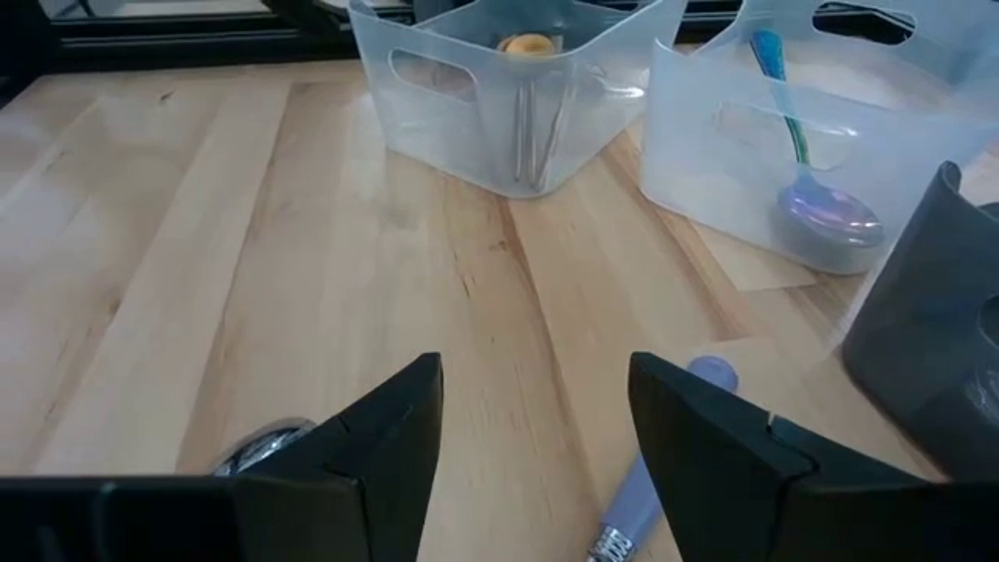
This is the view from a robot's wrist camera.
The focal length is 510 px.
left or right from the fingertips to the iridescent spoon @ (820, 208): Right
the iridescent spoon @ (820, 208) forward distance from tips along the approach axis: 0.129 meters
